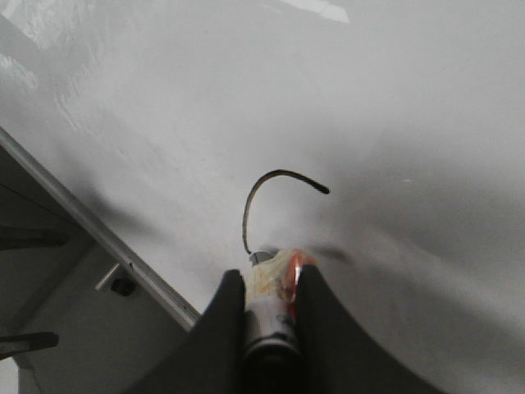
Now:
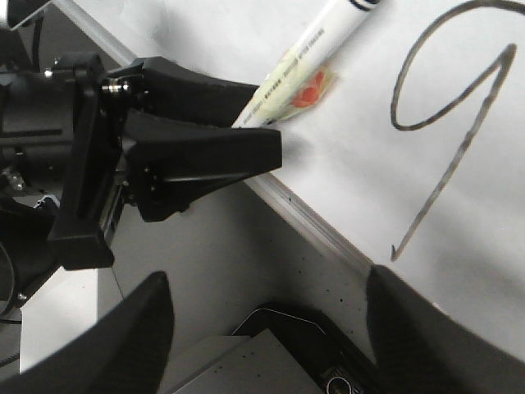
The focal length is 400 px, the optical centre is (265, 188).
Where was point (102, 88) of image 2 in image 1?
moved
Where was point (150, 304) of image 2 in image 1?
on the gripper
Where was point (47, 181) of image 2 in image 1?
moved
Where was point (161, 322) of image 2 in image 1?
on the gripper
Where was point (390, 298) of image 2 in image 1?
on the gripper
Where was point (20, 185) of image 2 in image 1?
moved
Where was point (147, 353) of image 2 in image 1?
on the gripper
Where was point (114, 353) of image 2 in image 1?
on the gripper
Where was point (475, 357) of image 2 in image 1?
on the gripper
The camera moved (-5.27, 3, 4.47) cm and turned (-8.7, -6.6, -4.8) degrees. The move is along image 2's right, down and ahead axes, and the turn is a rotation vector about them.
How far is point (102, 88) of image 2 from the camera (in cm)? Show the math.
Match in image 1: it moved, so can't triangulate
Depth ~ 19.8 cm
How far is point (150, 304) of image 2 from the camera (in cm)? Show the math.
Match in image 1: it moves with the camera, so can't triangulate
Depth ~ 9.4 cm
